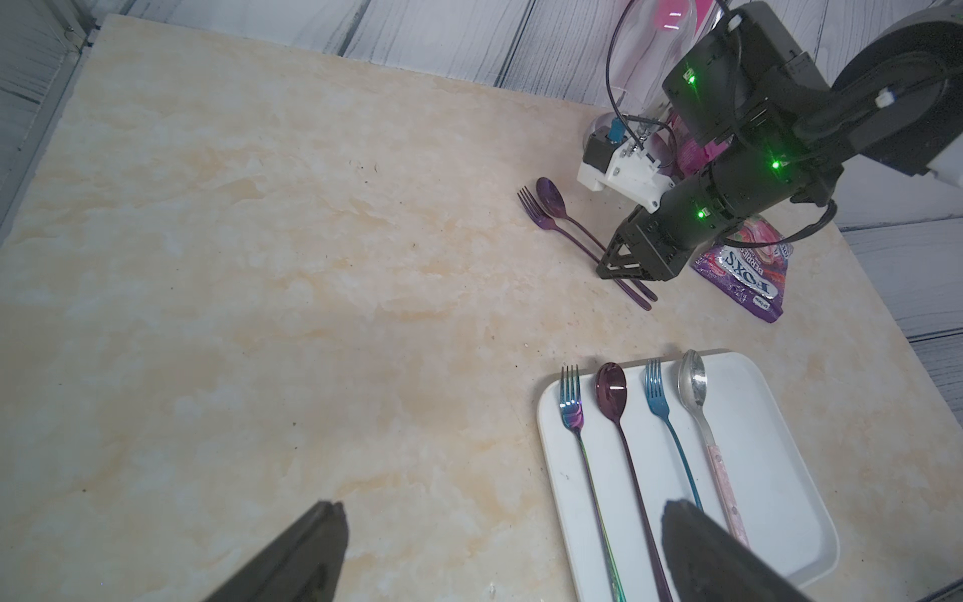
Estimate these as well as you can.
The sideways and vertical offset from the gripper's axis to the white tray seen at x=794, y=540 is 304 mm right and 253 mm down.
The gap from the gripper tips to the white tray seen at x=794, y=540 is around 420 mm.
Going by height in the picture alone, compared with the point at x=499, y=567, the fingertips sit higher.
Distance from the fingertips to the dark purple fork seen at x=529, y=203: 367 mm.
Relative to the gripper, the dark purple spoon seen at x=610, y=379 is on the right.
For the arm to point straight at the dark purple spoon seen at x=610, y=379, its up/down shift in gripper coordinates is 117 mm down.
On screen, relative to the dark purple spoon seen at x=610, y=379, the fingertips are lower.
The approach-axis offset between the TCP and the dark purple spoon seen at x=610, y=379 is 203 mm.
